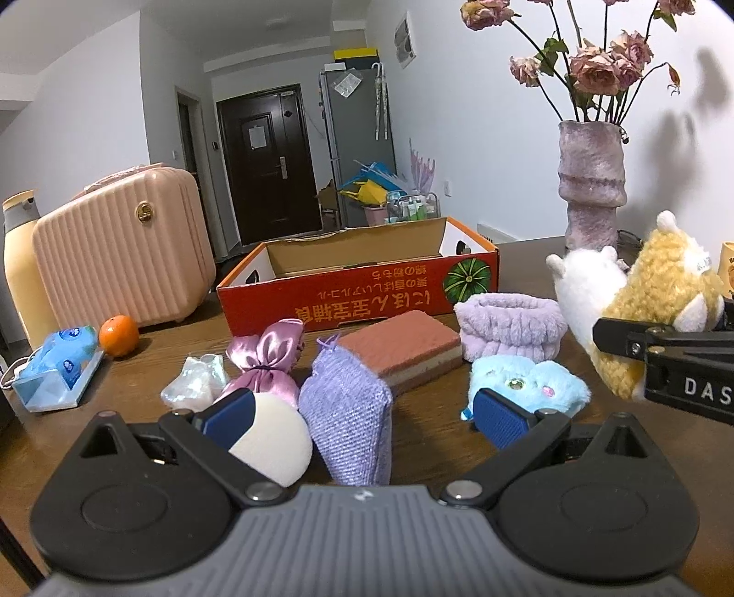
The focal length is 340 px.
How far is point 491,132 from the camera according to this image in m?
1.201

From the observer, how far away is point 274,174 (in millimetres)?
4389

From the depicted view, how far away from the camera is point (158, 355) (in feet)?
1.300

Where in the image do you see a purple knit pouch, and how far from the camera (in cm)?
(351, 409), 15.2 cm

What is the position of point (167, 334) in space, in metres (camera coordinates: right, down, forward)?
(-0.295, 0.042, 0.453)

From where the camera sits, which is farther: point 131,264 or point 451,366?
point 131,264

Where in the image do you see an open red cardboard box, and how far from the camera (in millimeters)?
(349, 294), 382 millimeters

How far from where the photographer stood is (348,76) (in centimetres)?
251.4

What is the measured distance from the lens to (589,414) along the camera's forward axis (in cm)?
21.4

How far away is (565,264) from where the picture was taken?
0.201 meters

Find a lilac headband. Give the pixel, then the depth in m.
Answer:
(509, 331), 0.268 m

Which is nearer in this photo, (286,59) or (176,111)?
(176,111)

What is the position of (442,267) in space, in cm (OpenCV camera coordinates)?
(8.6, -4.3, 37.2)

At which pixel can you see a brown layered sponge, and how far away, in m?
[404, 347], 0.288 m

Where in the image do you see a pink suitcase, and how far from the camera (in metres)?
(119, 248), 0.407 metres

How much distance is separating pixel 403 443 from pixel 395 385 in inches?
1.98

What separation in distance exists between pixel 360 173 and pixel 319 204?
6.455 ft

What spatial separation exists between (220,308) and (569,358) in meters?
0.486

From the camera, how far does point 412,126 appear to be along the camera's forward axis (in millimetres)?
2201

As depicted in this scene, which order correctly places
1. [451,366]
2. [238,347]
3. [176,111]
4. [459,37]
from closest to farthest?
[238,347]
[451,366]
[459,37]
[176,111]

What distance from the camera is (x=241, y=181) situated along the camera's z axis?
171.02 inches

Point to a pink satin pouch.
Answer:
(269,363)

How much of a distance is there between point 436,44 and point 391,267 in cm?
171.8
